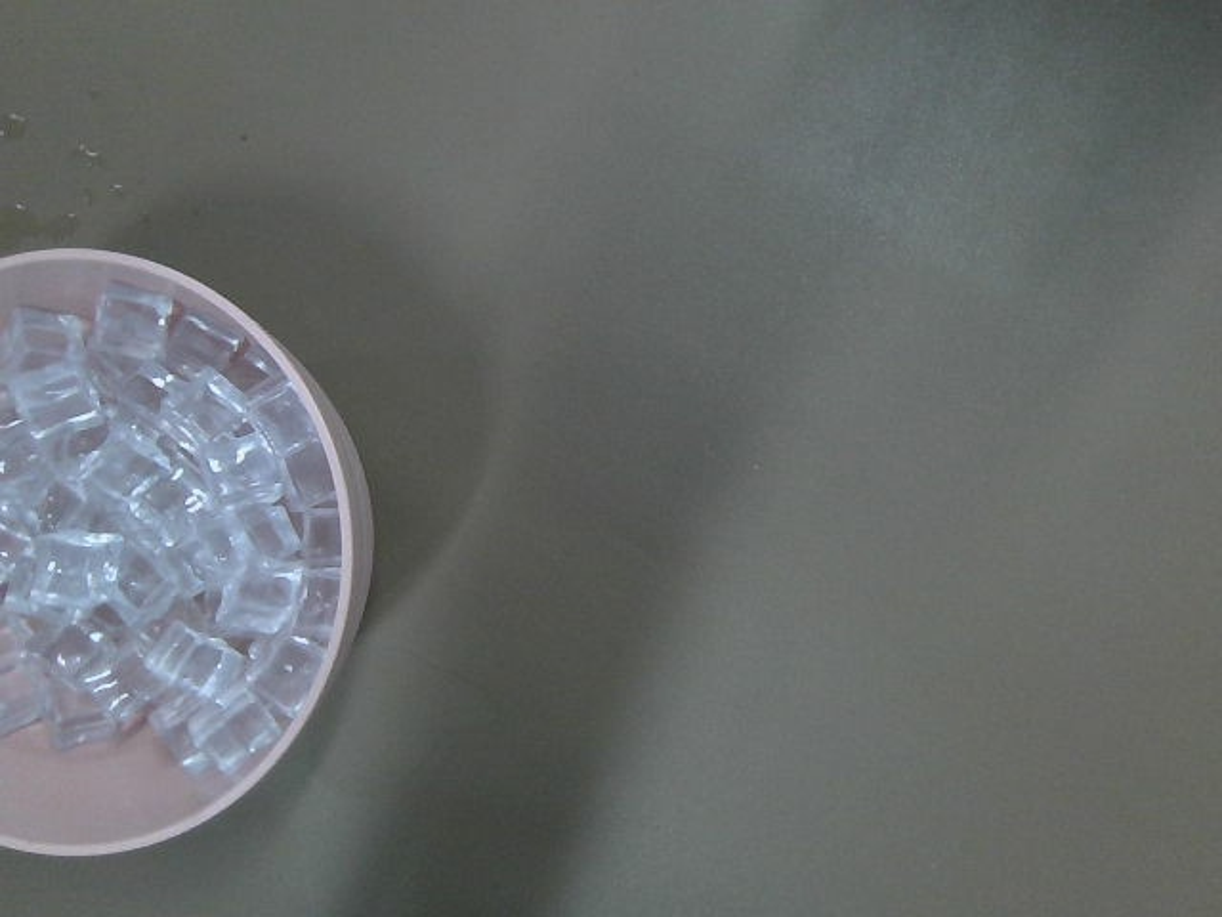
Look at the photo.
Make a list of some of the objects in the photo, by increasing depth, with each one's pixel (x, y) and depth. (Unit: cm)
- clear plastic cube: [279, 413]; 30.2 cm
- clear plastic cube: [69, 568]; 31.2 cm
- clear plastic cube: [233, 730]; 31.3 cm
- clear plastic cube: [310, 474]; 31.5 cm
- clear plastic cube: [283, 675]; 32.0 cm
- pink bowl: [128, 793]; 32.0 cm
- clear plastic cube: [241, 469]; 32.0 cm
- clear plastic cube: [130, 323]; 32.0 cm
- clear plastic cube: [262, 598]; 32.1 cm
- clear plastic cube: [33, 341]; 32.2 cm
- clear plastic cube: [317, 612]; 32.2 cm
- clear plastic cube: [60, 398]; 32.4 cm
- clear plastic cube: [130, 461]; 32.4 cm
- clear plastic cube: [319, 528]; 32.4 cm
- clear plastic cube: [195, 341]; 32.6 cm
- clear plastic cube: [270, 530]; 32.6 cm
- clear plastic cube: [252, 371]; 33.0 cm
- clear plastic cube: [23, 694]; 33.1 cm
- clear plastic cube: [65, 652]; 33.2 cm
- clear plastic cube: [75, 717]; 33.5 cm

